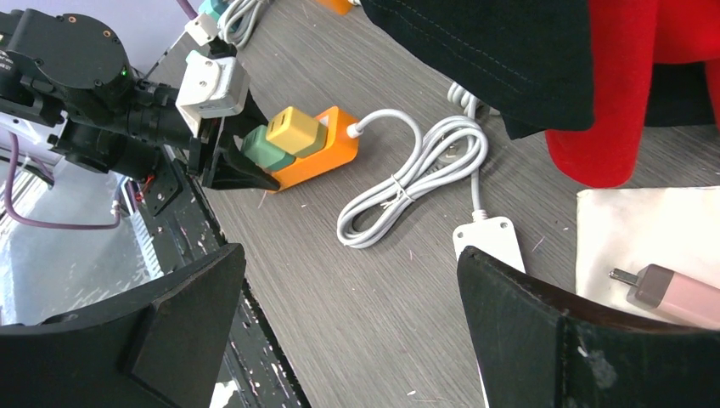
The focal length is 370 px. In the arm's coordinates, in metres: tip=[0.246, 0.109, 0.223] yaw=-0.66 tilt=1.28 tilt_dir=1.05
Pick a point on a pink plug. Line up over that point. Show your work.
Pink plug: at (666, 292)
Spot straight below the gripper: (454, 306)
Error right in the image ≈ 0.143 m
Error up in the image ≈ -0.004 m
Image right, in the arm's axes = (cos(yaw), sin(yaw)) = (cos(-0.66), sin(-0.66)) = (0.790, -0.613)
Image up, in the arm's axes = (-sin(yaw), cos(yaw)) = (0.613, 0.790)
Move = error right · image right + error up · image up = 0.143 · (0.790, -0.613) + (-0.004) · (0.613, 0.790) = (0.111, -0.091) m
Target = tip + move = (0.246, 0.109) + (0.111, -0.091) = (0.357, 0.018) m
Distance to move = √(0.111² + (-0.091)²) = 0.144 m
Already lined up (within 0.02 m)? 0.144 ≥ 0.02, so no
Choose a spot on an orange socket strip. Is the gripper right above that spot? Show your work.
Orange socket strip: at (338, 152)
Spot straight below the gripper: (454, 306)
Error right in the image ≈ -0.091 m
Error up in the image ≈ 0.153 m
Image right, in the arm's axes = (cos(yaw), sin(yaw)) = (cos(-0.66), sin(-0.66)) = (0.790, -0.613)
Image up, in the arm's axes = (-sin(yaw), cos(yaw)) = (0.613, 0.790)
Move = error right · image right + error up · image up = -0.091 · (0.790, -0.613) + 0.153 · (0.613, 0.790) = (0.022, 0.177) m
Target = tip + move = (0.246, 0.109) + (0.022, 0.177) = (0.268, 0.286) m
Distance to move = √(0.022² + 0.177²) = 0.178 m
Lined up (within 0.02 m)? 0.178 ≥ 0.02, so no
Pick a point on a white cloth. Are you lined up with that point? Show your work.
White cloth: at (644, 225)
Spot straight below the gripper: (454, 306)
Error right in the image ≈ 0.149 m
Error up in the image ≈ 0.047 m
Image right, in the arm's axes = (cos(yaw), sin(yaw)) = (cos(-0.66), sin(-0.66)) = (0.790, -0.613)
Image up, in the arm's axes = (-sin(yaw), cos(yaw)) = (0.613, 0.790)
Move = error right · image right + error up · image up = 0.149 · (0.790, -0.613) + 0.047 · (0.613, 0.790) = (0.147, -0.054) m
Target = tip + move = (0.246, 0.109) + (0.147, -0.054) = (0.393, 0.055) m
Distance to move = √(0.147² + (-0.054)²) = 0.157 m
Lined up (within 0.02 m)? 0.157 ≥ 0.02, so no
